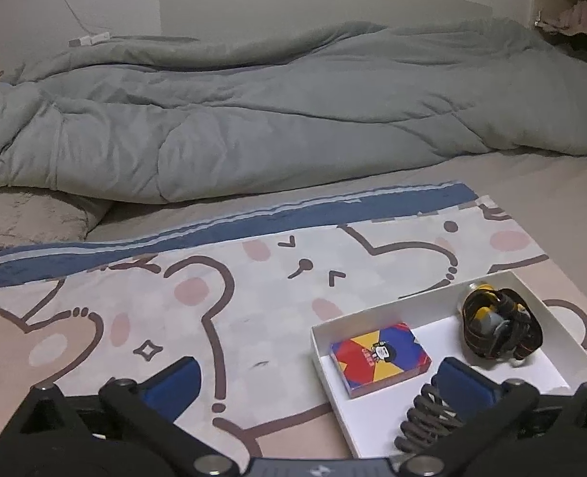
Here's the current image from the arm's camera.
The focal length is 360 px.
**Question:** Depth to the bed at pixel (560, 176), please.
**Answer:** 69.9 centimetres.

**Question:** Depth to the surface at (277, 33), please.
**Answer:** 87.9 centimetres.

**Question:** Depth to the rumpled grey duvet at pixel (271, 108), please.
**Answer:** 66.5 centimetres.

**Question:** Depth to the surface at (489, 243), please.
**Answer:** 49.0 centimetres.

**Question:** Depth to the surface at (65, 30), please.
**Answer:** 80.5 centimetres.

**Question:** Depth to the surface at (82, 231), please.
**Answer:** 57.3 centimetres.

